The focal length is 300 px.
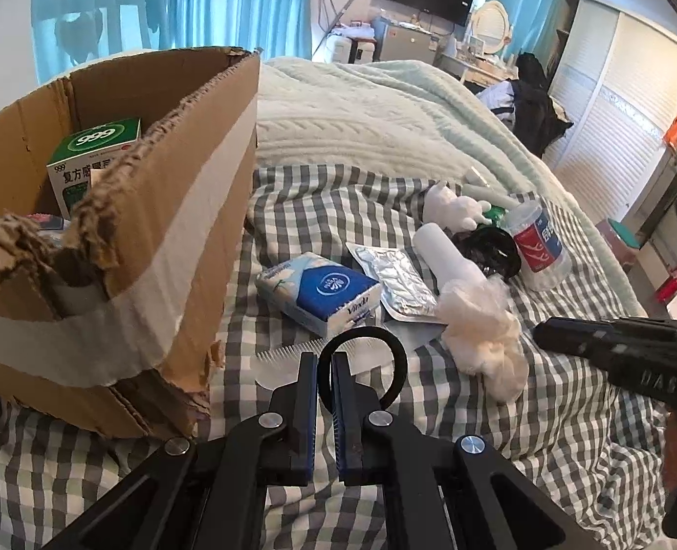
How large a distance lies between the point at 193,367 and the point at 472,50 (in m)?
2.68

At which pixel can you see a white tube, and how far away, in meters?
(445, 253), 0.259 meters

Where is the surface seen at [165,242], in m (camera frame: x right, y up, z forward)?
(-0.041, 0.008, 0.063)

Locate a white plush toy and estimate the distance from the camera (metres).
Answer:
(449,207), 0.294 metres

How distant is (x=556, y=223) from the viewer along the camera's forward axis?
1.160 ft

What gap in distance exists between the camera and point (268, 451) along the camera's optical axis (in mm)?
66

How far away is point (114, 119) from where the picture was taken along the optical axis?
218mm

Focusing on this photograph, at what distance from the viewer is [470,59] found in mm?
1728

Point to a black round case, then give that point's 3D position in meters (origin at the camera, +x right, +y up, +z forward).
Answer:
(493, 251), at (0.157, 0.025, 0.275)

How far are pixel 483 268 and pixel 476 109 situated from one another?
474 mm

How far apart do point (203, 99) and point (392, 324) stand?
0.576 ft

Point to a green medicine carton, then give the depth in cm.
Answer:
(98,155), 17.7 cm

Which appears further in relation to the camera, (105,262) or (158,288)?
(158,288)

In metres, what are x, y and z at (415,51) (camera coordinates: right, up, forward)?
(0.550, 1.532, 1.600)

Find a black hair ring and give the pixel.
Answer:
(381,356)

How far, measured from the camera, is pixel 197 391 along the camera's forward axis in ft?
0.31

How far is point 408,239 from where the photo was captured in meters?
0.30

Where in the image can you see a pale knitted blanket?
(357, 111)

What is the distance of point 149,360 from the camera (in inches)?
2.52

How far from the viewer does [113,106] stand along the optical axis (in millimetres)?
208

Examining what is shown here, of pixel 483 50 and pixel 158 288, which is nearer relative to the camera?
pixel 158 288

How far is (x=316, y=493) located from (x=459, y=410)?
108 mm
